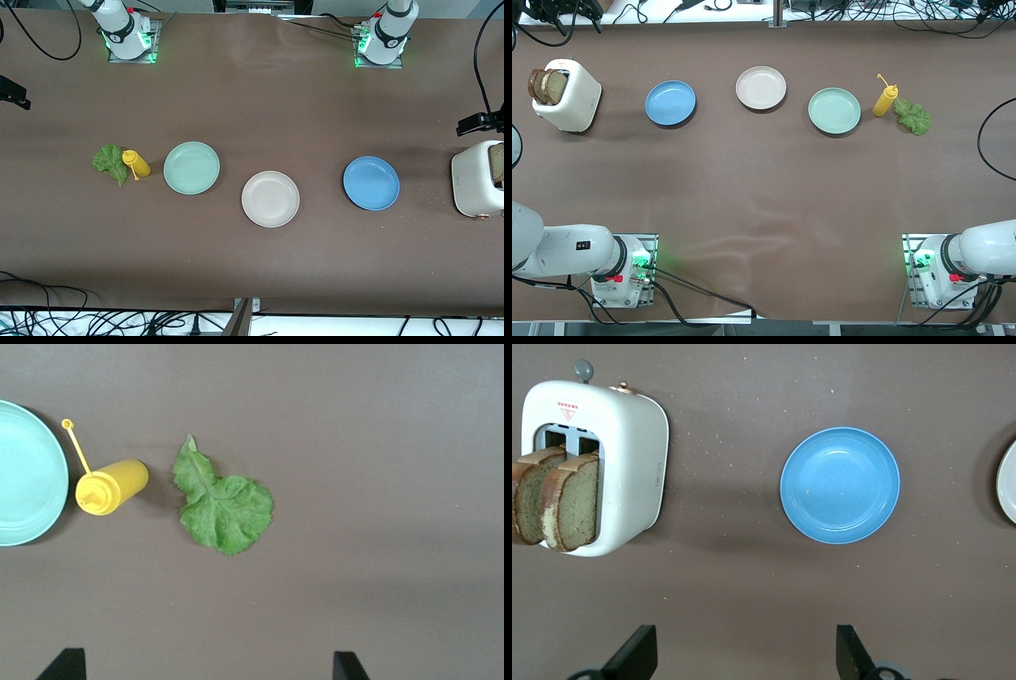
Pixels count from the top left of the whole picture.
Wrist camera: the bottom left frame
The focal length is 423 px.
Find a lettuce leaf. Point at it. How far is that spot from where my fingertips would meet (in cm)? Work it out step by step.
Where the fingertips would meet: at (214, 661), depth ≈ 16.4 cm
Lettuce leaf: at (222, 506), depth ≈ 57.3 cm
Ahead = object depth − fingertip depth = 57.3 − 16.4 = 40.9 cm
Right of the fingertips ≈ -1.5 cm
Down from the fingertips ≈ -6.2 cm
Straight-line distance = √(ahead² + right² + down²) = √(40.9² + (-1.5)² + (-6.2)²) = 41.4 cm
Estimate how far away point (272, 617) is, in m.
0.616
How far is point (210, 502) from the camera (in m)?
0.570
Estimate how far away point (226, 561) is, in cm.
60.1
